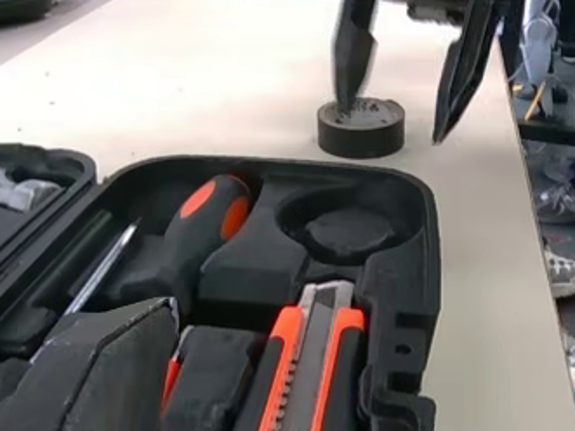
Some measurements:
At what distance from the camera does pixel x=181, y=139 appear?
Estimated at 41.2 centimeters.
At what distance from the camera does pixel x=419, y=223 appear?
Estimated at 26.8 centimeters.
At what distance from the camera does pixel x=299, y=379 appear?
Estimated at 19.7 centimeters.
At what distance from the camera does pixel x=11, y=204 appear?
Estimated at 30.4 centimeters.
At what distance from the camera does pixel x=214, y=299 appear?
Estimated at 23.9 centimeters.
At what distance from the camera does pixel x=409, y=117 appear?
Estimated at 43.2 centimeters.
